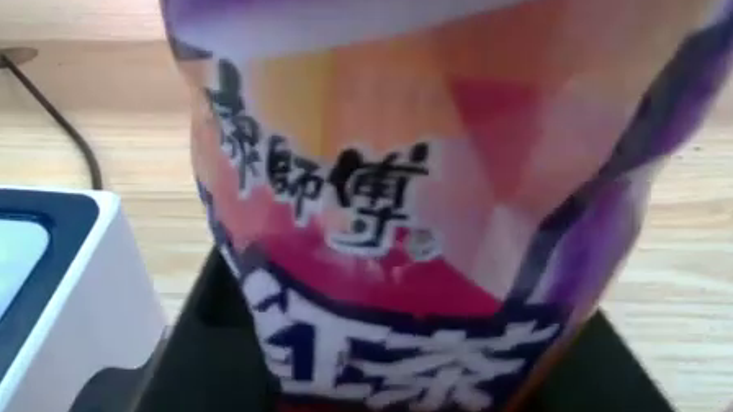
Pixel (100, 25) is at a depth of 457 mm.
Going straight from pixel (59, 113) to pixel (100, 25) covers 134 mm.
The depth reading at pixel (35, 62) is 431 mm.
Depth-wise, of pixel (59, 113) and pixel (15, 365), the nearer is pixel (15, 365).
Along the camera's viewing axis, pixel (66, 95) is 389 mm out.
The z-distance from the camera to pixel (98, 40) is 465 mm.
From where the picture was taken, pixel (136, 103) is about 380 mm away.
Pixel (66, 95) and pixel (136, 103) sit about 60 mm from each other.
